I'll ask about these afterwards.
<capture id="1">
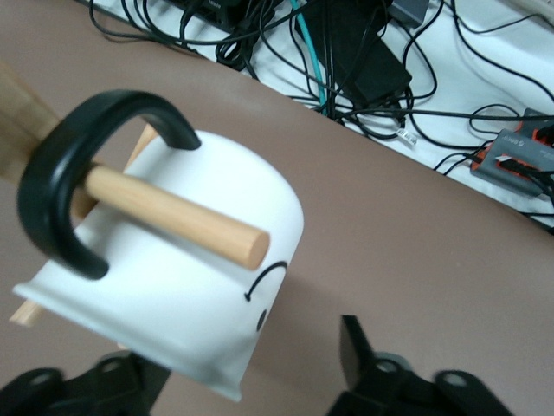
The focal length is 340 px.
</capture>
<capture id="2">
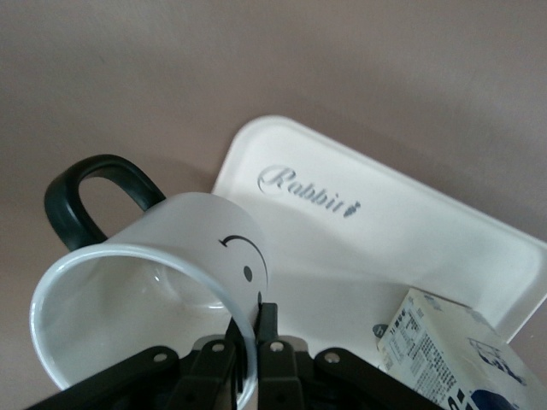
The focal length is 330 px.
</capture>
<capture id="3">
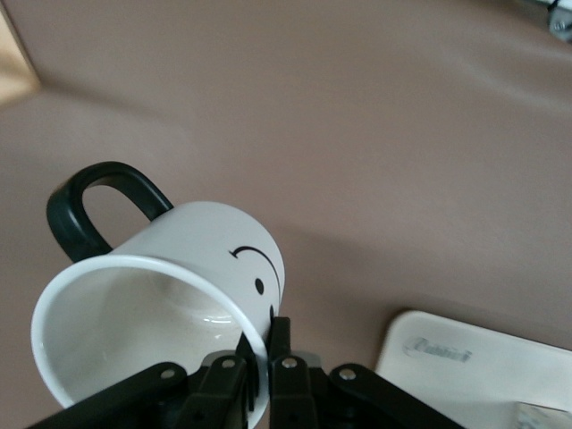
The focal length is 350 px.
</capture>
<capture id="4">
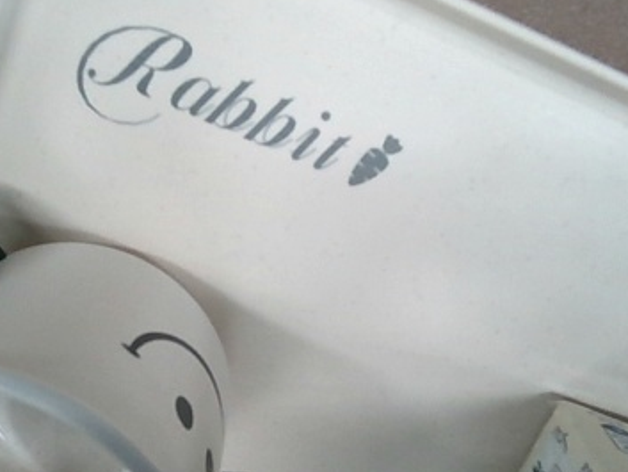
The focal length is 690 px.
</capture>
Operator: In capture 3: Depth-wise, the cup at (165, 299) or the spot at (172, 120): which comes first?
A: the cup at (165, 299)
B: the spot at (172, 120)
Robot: A
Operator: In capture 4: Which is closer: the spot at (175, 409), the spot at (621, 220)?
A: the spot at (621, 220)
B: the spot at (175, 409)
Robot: B
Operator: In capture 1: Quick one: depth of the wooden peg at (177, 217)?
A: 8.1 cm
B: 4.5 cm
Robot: A
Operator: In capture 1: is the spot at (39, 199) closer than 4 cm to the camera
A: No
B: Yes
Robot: A
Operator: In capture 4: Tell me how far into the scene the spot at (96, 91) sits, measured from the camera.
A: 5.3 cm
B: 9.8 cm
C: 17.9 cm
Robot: C
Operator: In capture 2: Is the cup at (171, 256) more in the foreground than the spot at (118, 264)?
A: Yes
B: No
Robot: A
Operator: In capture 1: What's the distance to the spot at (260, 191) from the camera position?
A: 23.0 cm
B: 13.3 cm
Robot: B
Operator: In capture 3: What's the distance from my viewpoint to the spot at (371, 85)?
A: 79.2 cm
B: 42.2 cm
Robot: B
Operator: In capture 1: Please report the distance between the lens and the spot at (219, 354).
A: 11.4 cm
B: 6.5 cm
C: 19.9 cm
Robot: A
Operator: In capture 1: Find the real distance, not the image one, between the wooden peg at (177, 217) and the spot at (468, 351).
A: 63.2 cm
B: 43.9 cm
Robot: B
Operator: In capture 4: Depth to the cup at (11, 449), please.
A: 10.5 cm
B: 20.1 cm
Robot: B
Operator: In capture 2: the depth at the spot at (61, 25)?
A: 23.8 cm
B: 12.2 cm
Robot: A
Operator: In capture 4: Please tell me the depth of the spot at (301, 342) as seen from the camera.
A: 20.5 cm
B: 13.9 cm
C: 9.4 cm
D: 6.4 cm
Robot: A
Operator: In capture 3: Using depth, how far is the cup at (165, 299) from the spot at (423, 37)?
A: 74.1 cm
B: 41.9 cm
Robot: B
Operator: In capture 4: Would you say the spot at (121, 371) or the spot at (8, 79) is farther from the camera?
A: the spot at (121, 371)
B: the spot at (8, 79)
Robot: B
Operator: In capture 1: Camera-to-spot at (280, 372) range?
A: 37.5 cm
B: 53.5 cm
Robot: A
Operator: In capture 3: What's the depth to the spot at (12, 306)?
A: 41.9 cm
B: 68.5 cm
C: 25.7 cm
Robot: A
